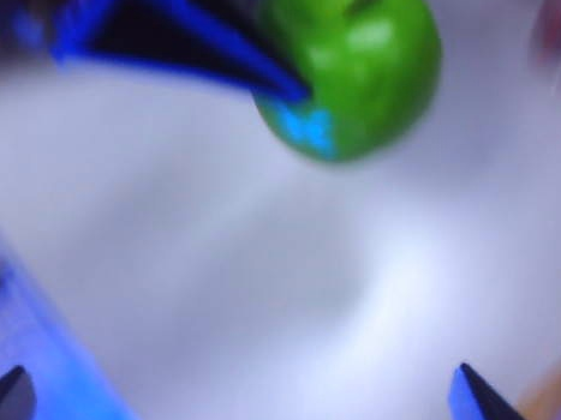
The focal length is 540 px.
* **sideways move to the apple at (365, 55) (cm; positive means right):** +3.3
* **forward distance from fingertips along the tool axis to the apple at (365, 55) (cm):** 13.0
